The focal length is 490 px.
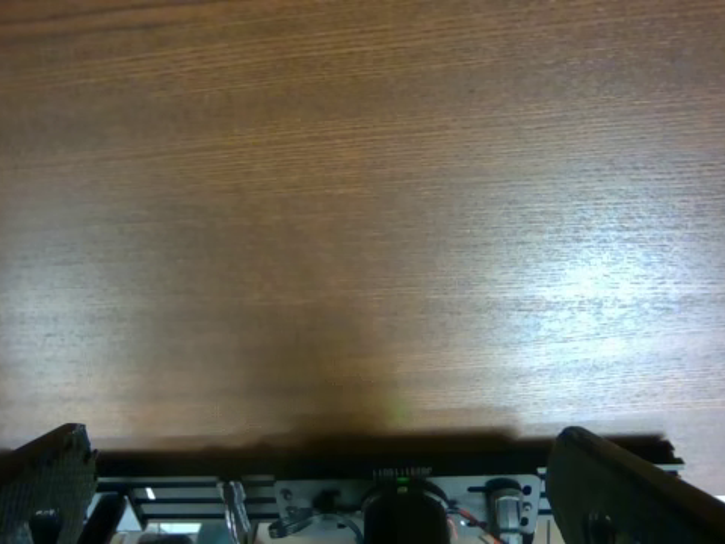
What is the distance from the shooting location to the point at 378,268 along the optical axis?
1.050ft

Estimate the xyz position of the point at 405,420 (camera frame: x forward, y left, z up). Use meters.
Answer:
(0.380, -0.032, -0.114)

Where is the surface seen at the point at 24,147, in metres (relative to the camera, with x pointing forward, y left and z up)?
(0.283, 0.207, 0.077)

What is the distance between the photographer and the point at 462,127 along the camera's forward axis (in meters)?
0.280

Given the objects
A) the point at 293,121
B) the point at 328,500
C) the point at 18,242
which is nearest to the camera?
the point at 293,121

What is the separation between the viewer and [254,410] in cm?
37.7

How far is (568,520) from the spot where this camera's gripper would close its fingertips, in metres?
0.047

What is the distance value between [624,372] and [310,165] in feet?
0.854

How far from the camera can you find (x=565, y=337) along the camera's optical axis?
0.344 metres

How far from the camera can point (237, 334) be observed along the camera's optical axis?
0.345 metres

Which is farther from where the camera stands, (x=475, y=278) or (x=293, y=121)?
(x=475, y=278)

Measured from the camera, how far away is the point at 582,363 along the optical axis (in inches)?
13.93

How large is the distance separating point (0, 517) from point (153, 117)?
0.255 m

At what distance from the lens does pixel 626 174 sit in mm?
292

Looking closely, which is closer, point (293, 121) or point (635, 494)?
point (635, 494)

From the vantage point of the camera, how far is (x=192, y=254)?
316 mm

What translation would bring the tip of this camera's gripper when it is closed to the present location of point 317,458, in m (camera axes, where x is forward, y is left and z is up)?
(0.297, 0.028, -0.115)

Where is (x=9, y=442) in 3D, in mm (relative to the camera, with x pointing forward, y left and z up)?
(398, 306, -148)

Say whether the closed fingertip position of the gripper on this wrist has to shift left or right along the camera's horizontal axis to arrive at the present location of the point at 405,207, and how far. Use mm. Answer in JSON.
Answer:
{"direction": "right", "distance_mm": 34}

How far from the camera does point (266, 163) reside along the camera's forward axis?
289 millimetres

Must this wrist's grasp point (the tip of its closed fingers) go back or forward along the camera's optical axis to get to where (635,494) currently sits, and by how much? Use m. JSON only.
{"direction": "back", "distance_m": 0.020}

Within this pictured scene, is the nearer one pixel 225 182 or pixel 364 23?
pixel 364 23

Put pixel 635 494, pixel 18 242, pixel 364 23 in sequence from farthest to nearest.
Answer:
pixel 18 242, pixel 364 23, pixel 635 494

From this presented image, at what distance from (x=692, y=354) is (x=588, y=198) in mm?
143

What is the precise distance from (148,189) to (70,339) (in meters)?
0.143

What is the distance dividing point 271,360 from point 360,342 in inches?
2.65

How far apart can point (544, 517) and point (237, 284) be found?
0.281 metres
